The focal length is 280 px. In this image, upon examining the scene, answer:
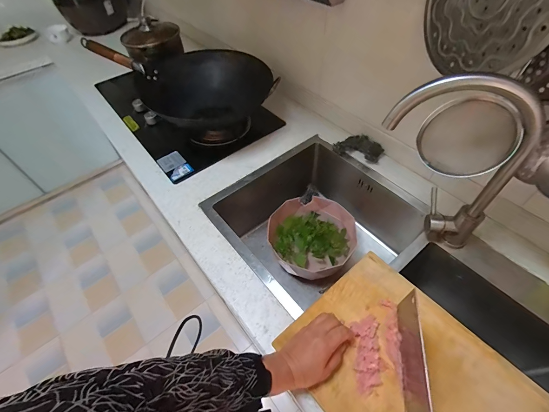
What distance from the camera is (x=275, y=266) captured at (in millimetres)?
814

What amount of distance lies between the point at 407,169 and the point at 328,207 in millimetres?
240

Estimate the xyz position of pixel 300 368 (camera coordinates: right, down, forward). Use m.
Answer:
(0.040, 0.246, 0.429)

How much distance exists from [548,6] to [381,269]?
458mm

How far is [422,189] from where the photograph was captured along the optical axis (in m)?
0.73

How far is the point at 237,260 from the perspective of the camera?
0.61 metres

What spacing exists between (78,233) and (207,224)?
1116 mm

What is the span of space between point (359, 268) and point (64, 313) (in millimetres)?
1295

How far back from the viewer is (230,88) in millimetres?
968

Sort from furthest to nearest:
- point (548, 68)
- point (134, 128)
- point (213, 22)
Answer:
point (213, 22)
point (134, 128)
point (548, 68)

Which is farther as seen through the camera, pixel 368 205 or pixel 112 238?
pixel 112 238

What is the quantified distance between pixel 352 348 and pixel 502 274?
362mm

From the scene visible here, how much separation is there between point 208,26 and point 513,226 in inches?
58.71

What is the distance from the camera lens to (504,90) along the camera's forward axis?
383 mm

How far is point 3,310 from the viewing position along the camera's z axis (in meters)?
1.14

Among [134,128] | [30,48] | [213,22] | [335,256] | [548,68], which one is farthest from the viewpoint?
[213,22]

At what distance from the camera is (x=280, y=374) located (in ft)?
1.36

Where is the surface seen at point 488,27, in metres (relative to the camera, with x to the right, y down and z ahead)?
(0.327, -0.272, 0.431)

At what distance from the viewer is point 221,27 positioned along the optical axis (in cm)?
146.2

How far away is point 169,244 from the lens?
58.41 inches

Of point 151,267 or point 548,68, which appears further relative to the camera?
point 151,267

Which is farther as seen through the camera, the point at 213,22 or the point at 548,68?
the point at 213,22

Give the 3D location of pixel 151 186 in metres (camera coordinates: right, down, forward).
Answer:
(-0.335, -0.052, 0.768)
